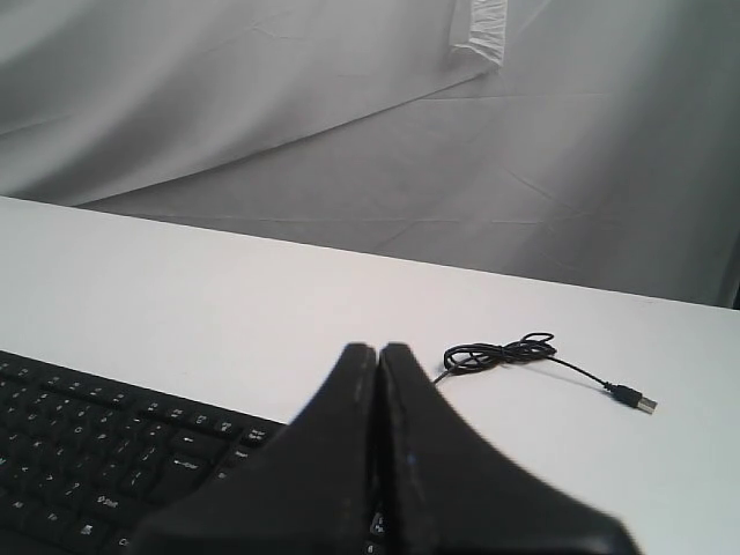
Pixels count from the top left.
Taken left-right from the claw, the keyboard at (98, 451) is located 17.1 cm left.
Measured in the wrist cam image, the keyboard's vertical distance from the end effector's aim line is 17.1 cm down.
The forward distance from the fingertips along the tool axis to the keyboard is 20.0 cm.
